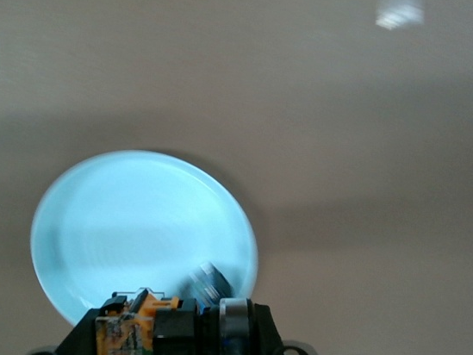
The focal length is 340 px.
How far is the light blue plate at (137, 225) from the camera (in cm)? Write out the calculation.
True size ≈ 18.1 cm
Opposite edges: (31, 247), (246, 217)
Apparent size = sqrt((246 - 31)^2 + (247 - 217)^2) = 217 px
Distance from the camera = focal length * true size / apparent size = 340 * 18.1 / 217 = 28.4 cm
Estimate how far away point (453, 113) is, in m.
0.255
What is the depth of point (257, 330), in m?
0.134
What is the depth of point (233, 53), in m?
0.245
